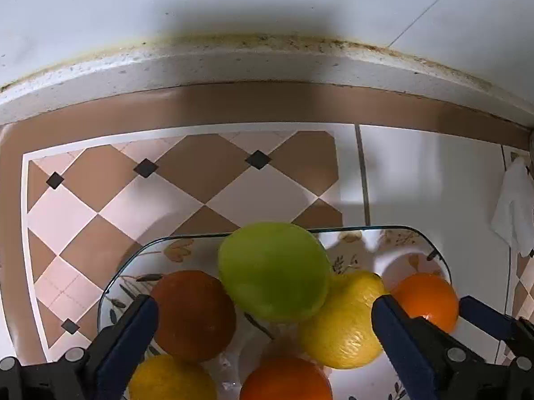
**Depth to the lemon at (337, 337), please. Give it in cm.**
Relative to the camera, the lemon at (337, 337) sits at a depth of 14.1 centimetres.

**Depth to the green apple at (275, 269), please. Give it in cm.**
Relative to the camera, the green apple at (275, 269) sits at a depth of 13.2 centimetres.

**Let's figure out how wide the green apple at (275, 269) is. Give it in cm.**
The true width of the green apple at (275, 269) is 5.9 centimetres.

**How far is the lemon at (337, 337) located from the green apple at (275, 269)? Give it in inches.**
The 3D distance between the lemon at (337, 337) and the green apple at (275, 269) comes to 2.2 inches.

